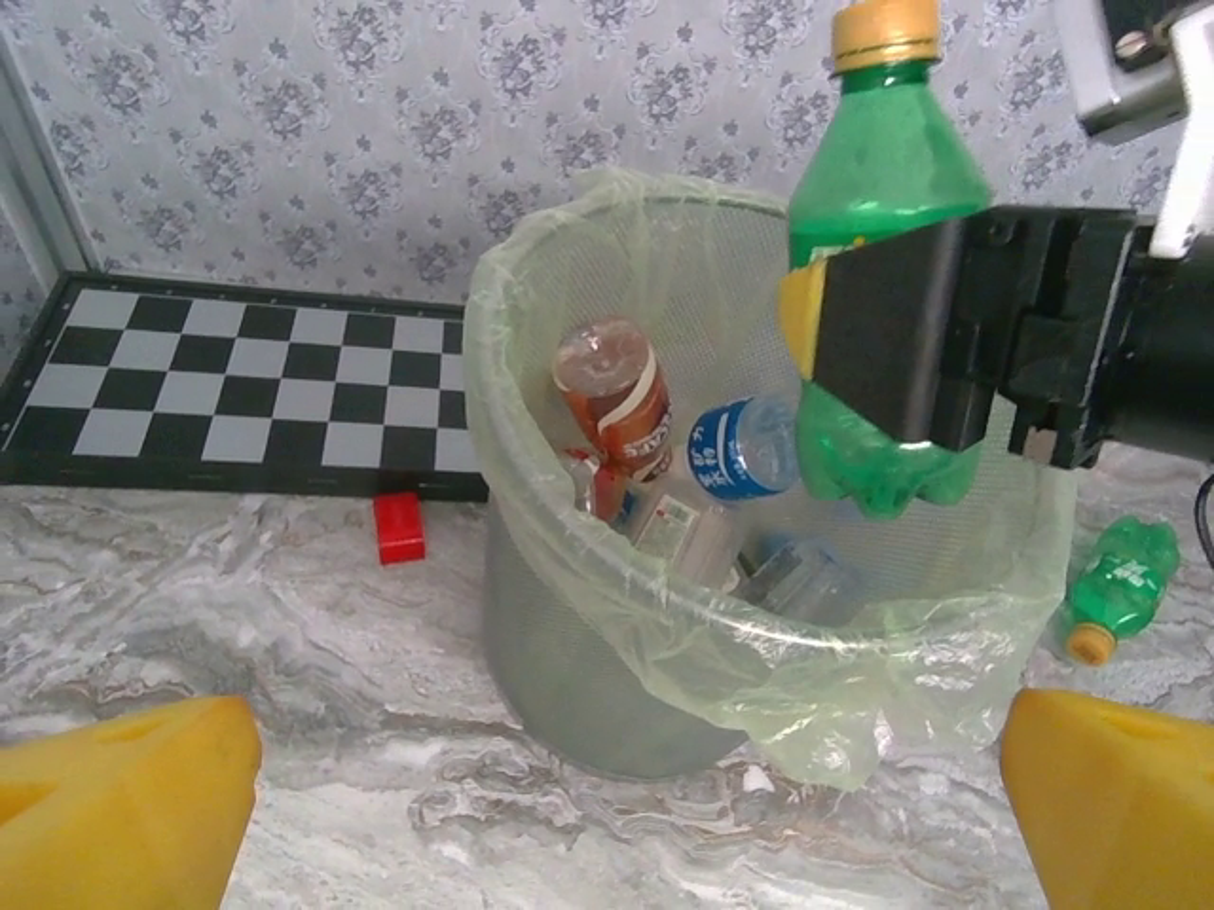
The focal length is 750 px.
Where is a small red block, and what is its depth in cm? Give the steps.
Pixel: (399, 512)
Edge pixels: (395, 495), (403, 559)
Apparent size = sqrt((403 - 395)^2 + (559 - 495)^2) = 64 px
Actual size ≈ 4.8 cm
Depth = focal length * actual size / apparent size = 750 * 4.8 / 64 = 56.2 cm
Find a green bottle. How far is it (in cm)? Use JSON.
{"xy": [1114, 598], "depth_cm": 60.0}
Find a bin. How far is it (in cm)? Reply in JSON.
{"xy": [634, 668], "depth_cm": 29.0}
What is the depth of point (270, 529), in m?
0.535
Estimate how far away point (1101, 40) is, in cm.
17.9
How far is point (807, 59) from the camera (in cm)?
56.8
